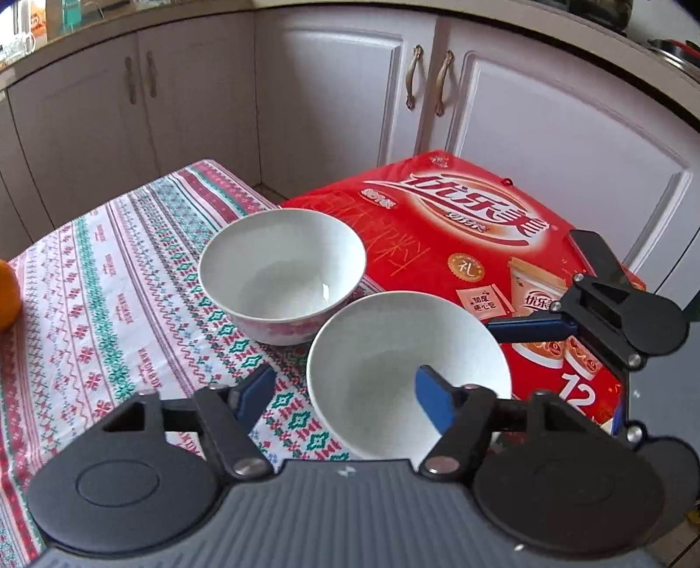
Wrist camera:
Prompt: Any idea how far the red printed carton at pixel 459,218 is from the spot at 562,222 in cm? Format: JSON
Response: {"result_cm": 18.8}

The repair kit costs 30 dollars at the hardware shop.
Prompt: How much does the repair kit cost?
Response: The repair kit costs 30 dollars.

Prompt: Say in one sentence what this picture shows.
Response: A gripper is reaching toward white bowls on a patterned cloth, with a red printed package behind them.

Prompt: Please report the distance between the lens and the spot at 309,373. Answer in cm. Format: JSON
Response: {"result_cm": 15.6}

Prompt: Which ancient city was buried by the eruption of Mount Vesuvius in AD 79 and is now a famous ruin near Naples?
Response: Pompeii

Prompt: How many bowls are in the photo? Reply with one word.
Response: Two

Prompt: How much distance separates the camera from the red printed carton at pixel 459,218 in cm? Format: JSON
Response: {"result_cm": 36.6}

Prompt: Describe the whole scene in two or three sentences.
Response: The view is of a kitchen, with pale cabinets with metal handles running along the back under a countertop. In front of them is a surface covered by a colourful patterned cloth, with white bowls and a red printed package on it. Black and grey gripper parts fill the bottom and right of the view, and part of something orange and round shows at the left edge.

